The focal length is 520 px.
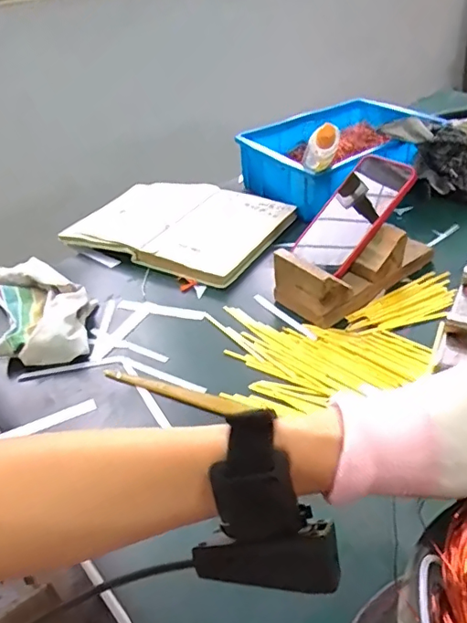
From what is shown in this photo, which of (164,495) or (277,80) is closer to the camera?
(164,495)

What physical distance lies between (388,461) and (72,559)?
16.1cm

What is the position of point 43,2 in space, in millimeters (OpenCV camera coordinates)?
(-362, -589, 996)

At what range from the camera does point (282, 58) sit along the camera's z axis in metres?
1.815

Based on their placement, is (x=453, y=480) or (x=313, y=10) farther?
(x=313, y=10)

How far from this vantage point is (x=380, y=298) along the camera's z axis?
600mm

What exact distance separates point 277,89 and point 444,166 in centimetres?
129.7

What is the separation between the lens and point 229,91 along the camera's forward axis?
1.807 metres

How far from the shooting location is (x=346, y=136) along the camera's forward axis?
33.65 inches

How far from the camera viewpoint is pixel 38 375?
54.9 centimetres

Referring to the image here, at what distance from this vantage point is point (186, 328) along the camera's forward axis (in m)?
0.587

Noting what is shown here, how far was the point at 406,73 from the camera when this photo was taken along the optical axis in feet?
6.460

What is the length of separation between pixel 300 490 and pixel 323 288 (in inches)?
12.67

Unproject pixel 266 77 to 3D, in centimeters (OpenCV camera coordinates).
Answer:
(11.5, -82.2, 183.5)

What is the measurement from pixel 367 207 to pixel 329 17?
1.337 metres

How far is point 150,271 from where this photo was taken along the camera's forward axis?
2.252 ft

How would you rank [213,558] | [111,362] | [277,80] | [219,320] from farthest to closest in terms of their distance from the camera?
[277,80]
[219,320]
[111,362]
[213,558]

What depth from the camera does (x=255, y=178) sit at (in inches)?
32.69

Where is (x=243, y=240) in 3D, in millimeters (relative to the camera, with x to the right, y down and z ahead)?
(13, -95, 701)

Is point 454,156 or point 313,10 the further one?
point 313,10

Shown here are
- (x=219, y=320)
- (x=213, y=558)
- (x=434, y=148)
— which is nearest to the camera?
(x=213, y=558)

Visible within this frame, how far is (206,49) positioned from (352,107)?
0.846 meters

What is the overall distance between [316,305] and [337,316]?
36mm
